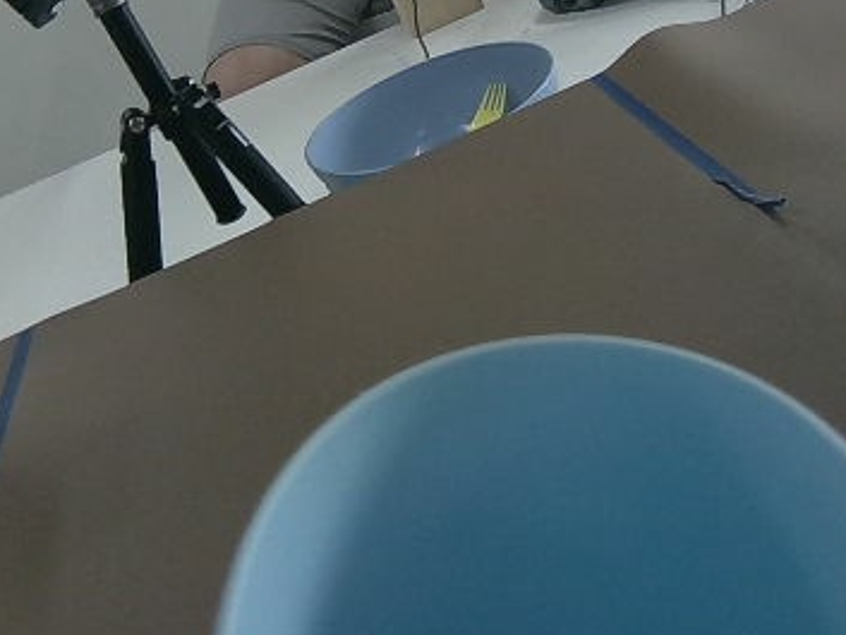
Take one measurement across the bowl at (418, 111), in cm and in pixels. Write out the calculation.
Real size ≈ 19.5 cm
Opposite edges: (308, 161), (544, 51)
Size in the image = √((544 − 308)² + (161 − 51)²) = 260 px
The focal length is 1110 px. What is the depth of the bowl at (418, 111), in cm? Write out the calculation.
Depth = focal length × real size ÷ size in the image = 1110 × 19.5 ÷ 260 = 83.2 cm
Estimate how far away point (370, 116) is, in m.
0.880
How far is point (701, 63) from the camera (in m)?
0.686
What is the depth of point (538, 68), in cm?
83.5
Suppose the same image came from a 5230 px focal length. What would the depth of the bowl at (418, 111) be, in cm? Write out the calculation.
Depth = focal length × real size ÷ size in the image = 5230 × 19.5 ÷ 260 = 392.2 cm
